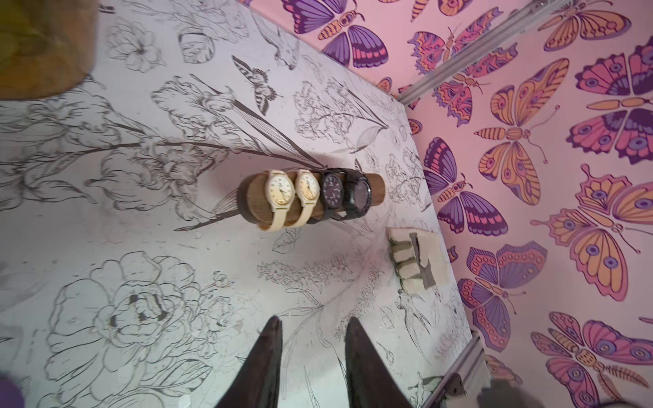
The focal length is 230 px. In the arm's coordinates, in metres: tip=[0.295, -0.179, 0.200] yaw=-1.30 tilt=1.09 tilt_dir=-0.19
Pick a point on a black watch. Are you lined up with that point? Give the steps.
Black watch: pixel (332, 189)
Going straight down, the gripper lands at: (190, 322)
Offset right in the picture ≈ 0.108 m
Offset up in the picture ≈ 0.137 m
Picture right, in the arm's axes = (cos(yaw), sin(yaw)) = (cos(-1.30), sin(-1.30)) = (0.267, -0.964)
Picture up, in the arm's axes = (-sin(yaw), cos(yaw)) = (0.964, 0.267)
Move = offset right * picture right + offset up * picture up = 0.108 * (0.267, -0.964) + 0.137 * (0.964, 0.267) = (0.161, -0.068) m
New position = tip + move = (0.295, -0.179) + (0.161, -0.068) = (0.456, -0.247) m
Distance to move = sqrt(0.161^2 + (-0.068)^2) = 0.175 m
Lined up (within 0.02 m)? 0.175 >= 0.02, so no
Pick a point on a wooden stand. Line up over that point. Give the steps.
Wooden stand: pixel (255, 208)
Going straight down, the gripper lands at: (190, 322)
Offset right in the picture ≈ 0.016 m
Offset up in the picture ≈ 0.091 m
Picture right, in the arm's axes = (cos(yaw), sin(yaw)) = (cos(-1.30), sin(-1.30)) = (0.267, -0.964)
Picture up, in the arm's axes = (-sin(yaw), cos(yaw)) = (0.964, 0.267)
Move = offset right * picture right + offset up * picture up = 0.016 * (0.267, -0.964) + 0.091 * (0.964, 0.267) = (0.092, 0.009) m
New position = tip + move = (0.295, -0.179) + (0.092, 0.009) = (0.387, -0.170) m
Distance to move = sqrt(0.092^2 + 0.009^2) = 0.092 m
Lined up before the move (within 0.02 m)? 0.092 >= 0.02, so no
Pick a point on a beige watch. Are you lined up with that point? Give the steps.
Beige watch: pixel (280, 190)
Going straight down, the gripper lands at: (190, 322)
Offset right in the picture ≈ 0.035 m
Offset up in the picture ≈ 0.111 m
Picture right, in the arm's axes = (cos(yaw), sin(yaw)) = (cos(-1.30), sin(-1.30)) = (0.267, -0.964)
Picture up, in the arm's axes = (-sin(yaw), cos(yaw)) = (0.964, 0.267)
Move = offset right * picture right + offset up * picture up = 0.035 * (0.267, -0.964) + 0.111 * (0.964, 0.267) = (0.116, -0.004) m
New position = tip + move = (0.295, -0.179) + (0.116, -0.004) = (0.411, -0.183) m
Distance to move = sqrt(0.116^2 + (-0.004)^2) = 0.116 m
Lined up (within 0.02 m)? 0.116 >= 0.02, so no
